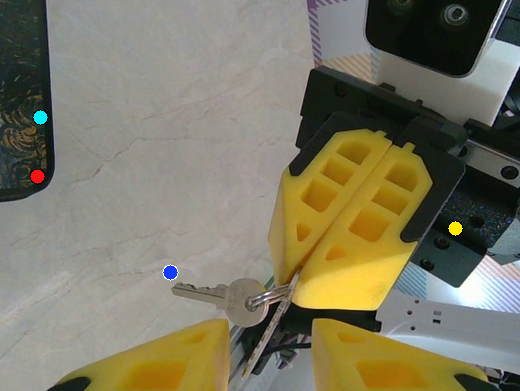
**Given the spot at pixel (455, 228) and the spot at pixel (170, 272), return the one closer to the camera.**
The spot at pixel (455, 228) is the nearer one.

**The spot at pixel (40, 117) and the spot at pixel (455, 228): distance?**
Looks like 7.1 inches.

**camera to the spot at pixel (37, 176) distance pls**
5.9 inches.

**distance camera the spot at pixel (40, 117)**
Estimated at 5.9 inches.

